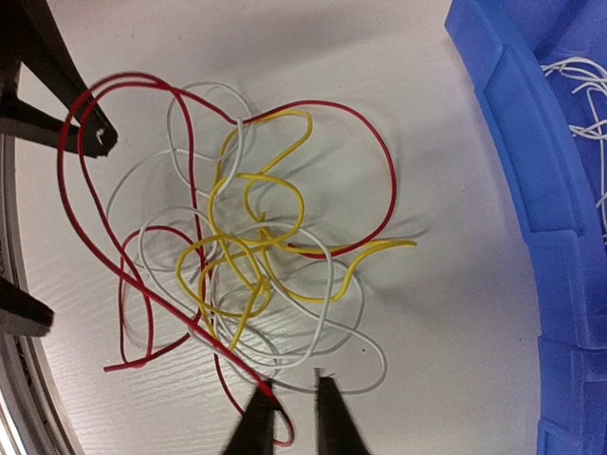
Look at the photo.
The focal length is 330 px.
(1) Please report the distance between the lens and the spot at pixel (174, 370). Roughly is fine.
Solution: 6 inches
(2) Which is nearer to us in this shot, the spot at pixel (153, 374) or the spot at pixel (544, 326)?
Solution: The spot at pixel (544, 326)
(3) Which is closer to where the photo was taken from, the spot at pixel (486, 201) or the spot at pixel (328, 33)?
Solution: The spot at pixel (486, 201)
(4) Quick check: how far is the spot at pixel (465, 199) from the spot at pixel (544, 326)? Roughly is fine.
Solution: 3 inches
(5) how far is the spot at pixel (328, 33) from the spot at pixel (153, 374) in real life
Roughly is fine.
Solution: 8 inches
(6) Distance of the spot at pixel (428, 180) from the lens? Roughly is fine.
Solution: 6 inches
